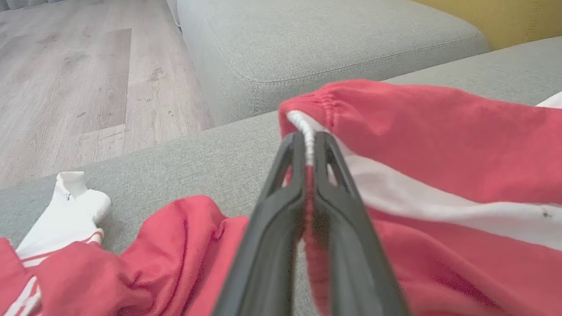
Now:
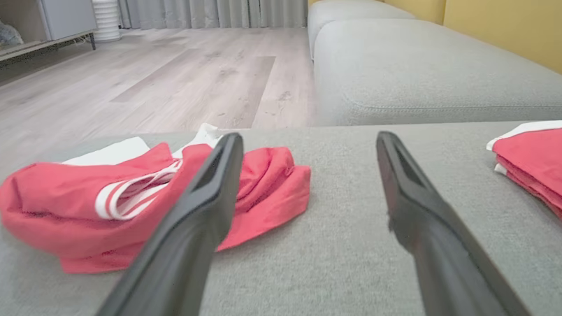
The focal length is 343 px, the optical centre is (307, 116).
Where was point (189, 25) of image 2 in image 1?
[4, 6]
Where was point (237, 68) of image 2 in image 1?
[85, 51]
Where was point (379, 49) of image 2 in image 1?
[258, 8]
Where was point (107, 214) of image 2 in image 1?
out of view
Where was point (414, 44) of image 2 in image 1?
out of view
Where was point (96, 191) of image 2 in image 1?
out of view
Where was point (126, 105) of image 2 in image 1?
out of view
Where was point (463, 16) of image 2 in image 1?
out of view
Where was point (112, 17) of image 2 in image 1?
out of view
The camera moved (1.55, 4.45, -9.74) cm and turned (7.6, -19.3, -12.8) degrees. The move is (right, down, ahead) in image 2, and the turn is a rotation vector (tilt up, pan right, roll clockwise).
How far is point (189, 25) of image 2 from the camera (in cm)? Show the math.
Same point in image 1: (4, 6)
Lens distortion: too large to triangulate
Depth by eye ≈ 367.5 cm
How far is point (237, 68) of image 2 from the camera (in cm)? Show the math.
Same point in image 1: (85, 51)
Lens distortion: small
Corrected for the turn = (85, 51) rotated by (-7.6, 19.3, 12.8) degrees = (238, 74)
Parallax in y = 74 − 68 = 6 px, too small to triangulate
Depth by eye ≈ 214.6 cm
